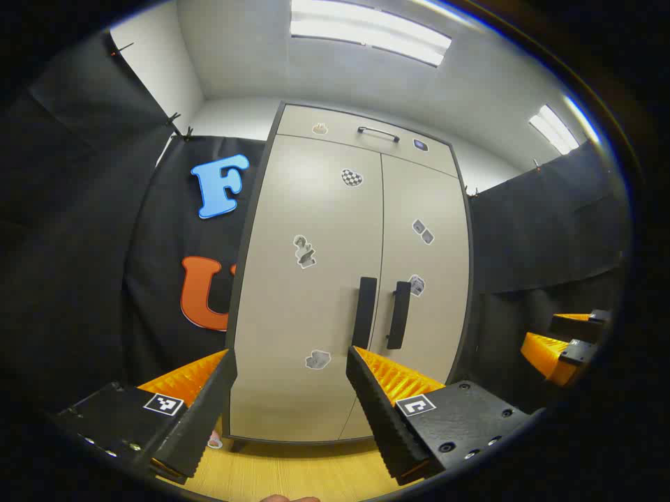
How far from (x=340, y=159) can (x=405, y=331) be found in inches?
16.18

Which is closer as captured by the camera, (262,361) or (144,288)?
(262,361)

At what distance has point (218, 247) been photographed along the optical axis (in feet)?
2.538

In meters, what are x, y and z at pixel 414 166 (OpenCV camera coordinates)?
(0.199, -0.230, 0.484)

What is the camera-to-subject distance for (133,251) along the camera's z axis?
0.611 m

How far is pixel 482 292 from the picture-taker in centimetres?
64.5

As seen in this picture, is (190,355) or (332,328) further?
(190,355)

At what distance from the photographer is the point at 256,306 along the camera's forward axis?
1.097 feet

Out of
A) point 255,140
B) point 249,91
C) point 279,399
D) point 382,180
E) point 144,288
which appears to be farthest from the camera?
point 249,91

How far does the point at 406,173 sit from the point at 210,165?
0.816 m

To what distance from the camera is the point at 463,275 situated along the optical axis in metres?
0.443

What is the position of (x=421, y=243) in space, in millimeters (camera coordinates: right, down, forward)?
(177, -17, 433)

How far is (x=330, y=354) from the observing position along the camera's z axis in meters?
0.351

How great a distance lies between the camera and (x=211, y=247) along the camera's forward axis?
2.509 feet

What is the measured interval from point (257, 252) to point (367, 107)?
5.873ft

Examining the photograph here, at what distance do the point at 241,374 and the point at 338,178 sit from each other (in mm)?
450

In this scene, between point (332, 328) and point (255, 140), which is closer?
point (332, 328)

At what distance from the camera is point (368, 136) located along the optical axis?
47.3 cm

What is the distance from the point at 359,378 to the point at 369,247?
308mm

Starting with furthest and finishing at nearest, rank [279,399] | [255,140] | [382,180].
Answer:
[255,140] → [382,180] → [279,399]

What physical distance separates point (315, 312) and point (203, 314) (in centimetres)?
60.6

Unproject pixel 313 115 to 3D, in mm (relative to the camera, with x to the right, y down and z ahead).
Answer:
(-38, -375, 449)

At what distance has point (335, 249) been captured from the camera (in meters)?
0.386
